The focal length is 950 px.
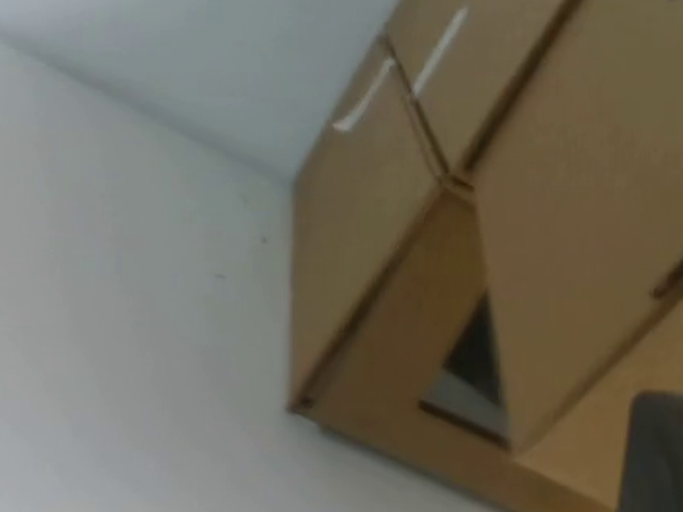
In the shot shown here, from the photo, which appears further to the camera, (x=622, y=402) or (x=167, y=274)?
(x=167, y=274)

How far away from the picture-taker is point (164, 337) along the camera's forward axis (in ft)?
1.332

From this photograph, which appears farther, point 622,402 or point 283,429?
point 283,429

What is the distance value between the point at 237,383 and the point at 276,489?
0.199ft

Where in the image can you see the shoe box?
(601, 169)

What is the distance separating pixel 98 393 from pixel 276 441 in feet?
0.248

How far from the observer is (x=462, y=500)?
0.423 meters

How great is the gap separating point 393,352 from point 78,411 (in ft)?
0.403

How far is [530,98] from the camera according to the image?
1.171 feet

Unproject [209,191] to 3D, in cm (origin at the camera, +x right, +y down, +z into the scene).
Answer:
(-7.8, -3.8, 56.1)

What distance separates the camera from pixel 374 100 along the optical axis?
0.503 metres

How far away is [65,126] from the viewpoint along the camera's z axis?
0.532m

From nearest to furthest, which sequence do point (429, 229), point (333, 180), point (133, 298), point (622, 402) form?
point (622, 402)
point (429, 229)
point (133, 298)
point (333, 180)

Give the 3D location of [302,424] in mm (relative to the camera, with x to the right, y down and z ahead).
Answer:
(-17, 72, 405)

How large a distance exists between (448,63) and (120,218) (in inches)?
7.02

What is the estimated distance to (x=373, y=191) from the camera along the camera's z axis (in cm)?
42.6

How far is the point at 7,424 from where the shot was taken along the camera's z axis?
1.032 feet

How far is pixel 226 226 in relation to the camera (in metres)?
0.534
